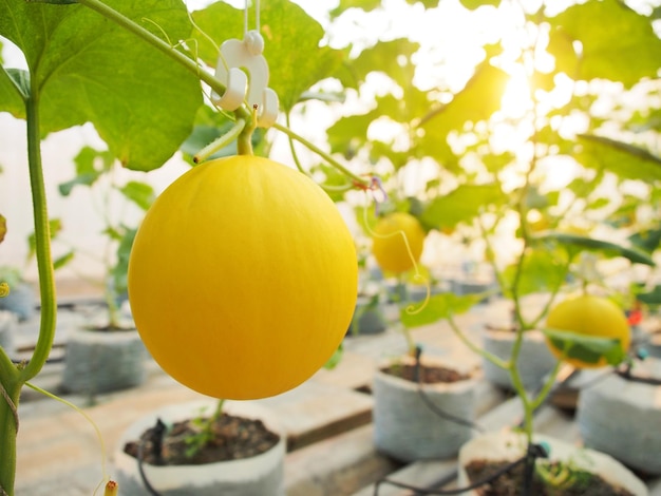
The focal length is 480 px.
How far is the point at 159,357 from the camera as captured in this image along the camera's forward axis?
0.20m

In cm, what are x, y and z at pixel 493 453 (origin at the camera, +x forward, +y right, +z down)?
(71, 24, 30)

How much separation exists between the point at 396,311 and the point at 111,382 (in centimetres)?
157

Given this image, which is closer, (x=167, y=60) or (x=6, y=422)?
(x=6, y=422)

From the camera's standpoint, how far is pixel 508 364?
67 centimetres

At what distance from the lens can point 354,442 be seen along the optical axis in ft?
3.31

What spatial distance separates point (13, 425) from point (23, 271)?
2188 mm

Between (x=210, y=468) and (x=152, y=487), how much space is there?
0.22 ft

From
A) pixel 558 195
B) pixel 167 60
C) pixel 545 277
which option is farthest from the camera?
pixel 558 195

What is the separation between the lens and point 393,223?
593 millimetres

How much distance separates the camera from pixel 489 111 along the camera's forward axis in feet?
2.25

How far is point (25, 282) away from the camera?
205 centimetres

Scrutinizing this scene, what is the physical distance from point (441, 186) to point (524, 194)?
800mm

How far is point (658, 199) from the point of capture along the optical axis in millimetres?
1215

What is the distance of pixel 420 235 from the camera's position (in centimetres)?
70

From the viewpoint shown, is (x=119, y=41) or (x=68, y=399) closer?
(x=119, y=41)

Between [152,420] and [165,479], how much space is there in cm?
16

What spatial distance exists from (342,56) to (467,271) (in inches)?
178

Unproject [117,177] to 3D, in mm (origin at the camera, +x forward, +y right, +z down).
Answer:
(1816, -807, -266)

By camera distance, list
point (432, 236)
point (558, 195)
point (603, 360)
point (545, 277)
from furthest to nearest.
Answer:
point (432, 236)
point (558, 195)
point (545, 277)
point (603, 360)

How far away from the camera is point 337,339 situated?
0.72 ft

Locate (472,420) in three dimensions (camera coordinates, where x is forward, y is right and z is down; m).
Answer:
(1.03, 0.30, 0.37)
